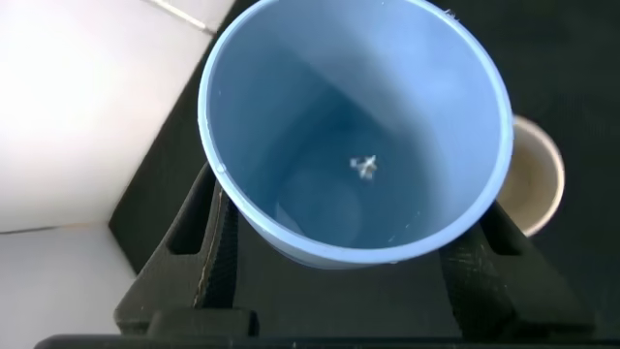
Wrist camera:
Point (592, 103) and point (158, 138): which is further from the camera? Point (158, 138)
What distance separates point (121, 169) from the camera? Approximately 50.9 cm
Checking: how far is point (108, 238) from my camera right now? Approximately 55.8 cm
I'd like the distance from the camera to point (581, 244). Approximately 23.6 cm
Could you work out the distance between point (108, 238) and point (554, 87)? Approximately 65.9 cm
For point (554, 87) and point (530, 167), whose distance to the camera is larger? Point (554, 87)
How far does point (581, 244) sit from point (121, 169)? Approximately 58.2 cm
